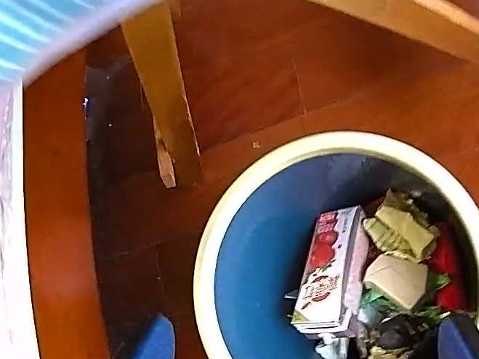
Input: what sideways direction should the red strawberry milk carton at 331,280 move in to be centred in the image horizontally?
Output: Left.
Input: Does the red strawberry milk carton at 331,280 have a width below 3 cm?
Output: No.
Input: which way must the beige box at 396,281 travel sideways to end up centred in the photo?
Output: Left.
